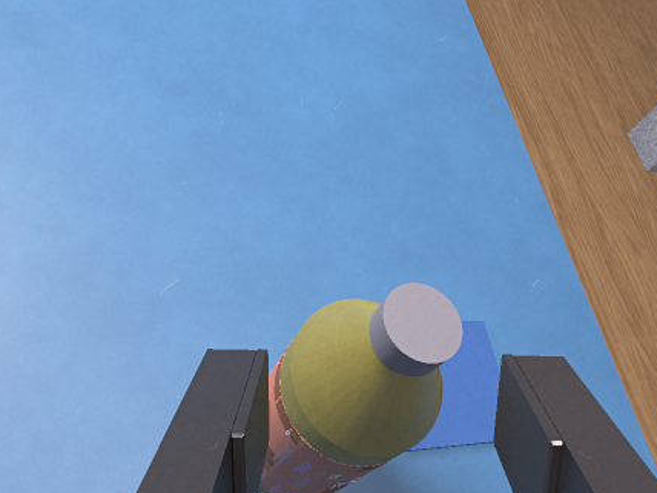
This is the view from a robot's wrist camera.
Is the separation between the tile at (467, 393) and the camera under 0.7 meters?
yes
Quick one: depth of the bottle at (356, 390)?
The camera sees the bottle at (356, 390) at a depth of 0.220 meters.
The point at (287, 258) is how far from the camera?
In camera coordinates, the point at (287, 258) has a depth of 0.405 meters.
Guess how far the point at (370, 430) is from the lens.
The camera depth at the point at (370, 430) is 0.225 meters.
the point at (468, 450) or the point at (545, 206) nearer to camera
Of the point at (468, 450) and the point at (545, 206), the one in front from the camera's view is the point at (468, 450).
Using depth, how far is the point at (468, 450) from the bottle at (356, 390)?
A string stretched from the point at (468, 450) to the bottle at (356, 390) would measure 0.187 meters.
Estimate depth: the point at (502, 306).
The image puts the point at (502, 306) at a depth of 0.442 meters.
